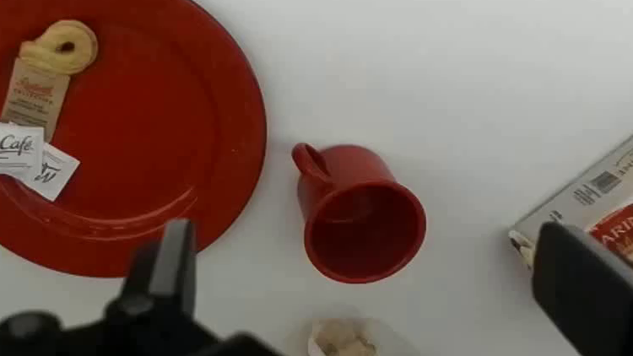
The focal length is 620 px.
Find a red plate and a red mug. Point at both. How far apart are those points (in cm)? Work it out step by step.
Red plate: pixel (148, 126), depth ≈ 49.6 cm
Red mug: pixel (361, 215), depth ≈ 54.6 cm
Offset across the image ≈ 19.5 cm
Depth offset = 54.6 - 49.6 = 5.0 cm
Distance = sqrt(offset across the image^2 + depth offset^2) = sqrt(19.5^2 + 5.0^2) = 20.1 cm
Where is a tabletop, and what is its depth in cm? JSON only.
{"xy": [430, 8], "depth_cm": 47.1}
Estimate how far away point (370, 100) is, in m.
0.502
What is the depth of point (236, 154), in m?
0.498
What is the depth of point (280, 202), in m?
0.537
